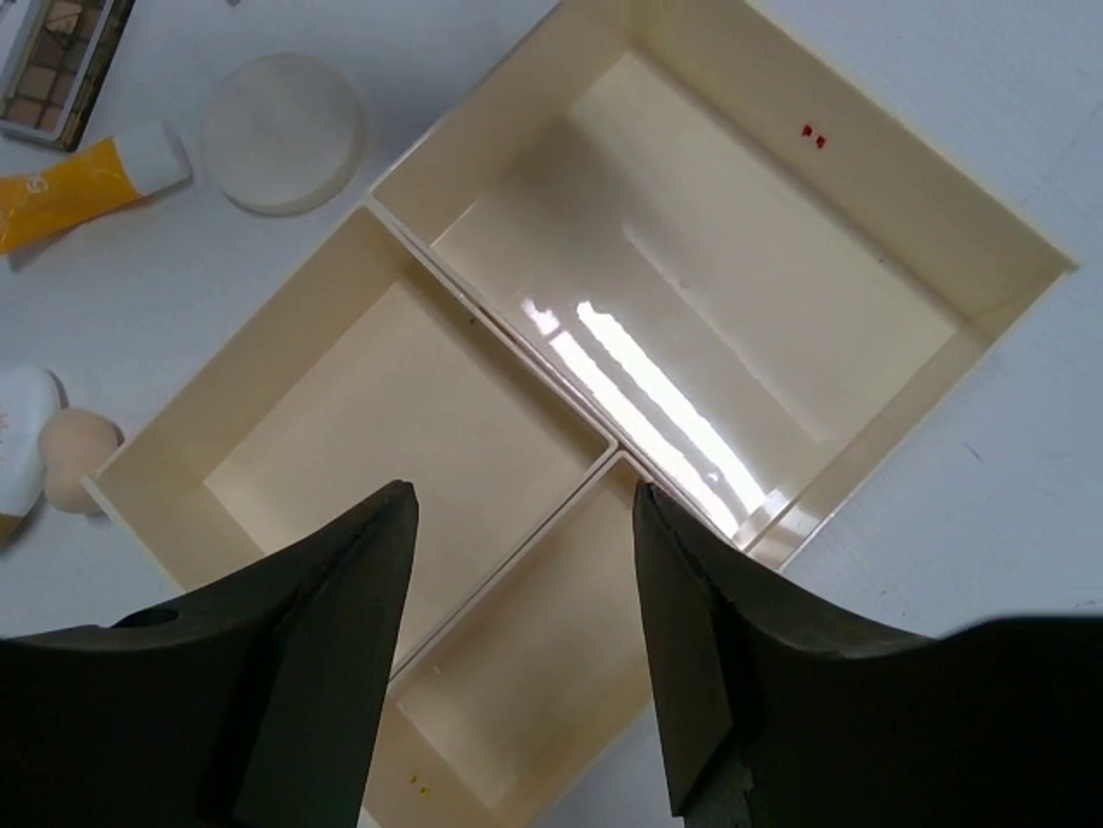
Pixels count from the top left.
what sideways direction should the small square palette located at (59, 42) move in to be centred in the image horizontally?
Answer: Right
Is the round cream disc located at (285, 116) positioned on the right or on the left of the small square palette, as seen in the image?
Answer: Right
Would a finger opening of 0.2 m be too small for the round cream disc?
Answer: No
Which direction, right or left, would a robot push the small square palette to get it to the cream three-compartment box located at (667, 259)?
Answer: Right
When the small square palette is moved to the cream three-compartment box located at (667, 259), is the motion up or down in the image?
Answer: Down
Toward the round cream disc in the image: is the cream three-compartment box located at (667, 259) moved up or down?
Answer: Up
